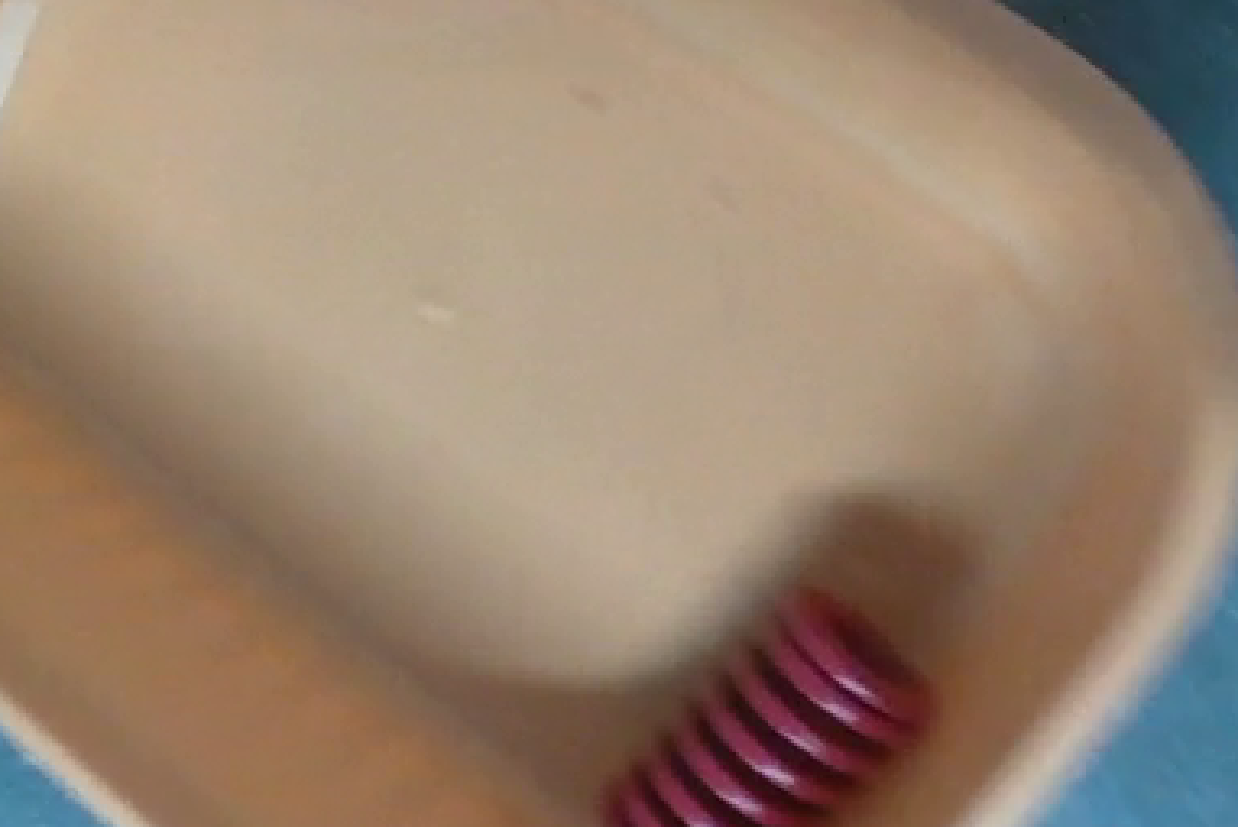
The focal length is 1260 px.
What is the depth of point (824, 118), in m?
0.206
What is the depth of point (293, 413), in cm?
24.9
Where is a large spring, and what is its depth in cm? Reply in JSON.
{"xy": [815, 702], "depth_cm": 20.6}
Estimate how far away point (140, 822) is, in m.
0.211
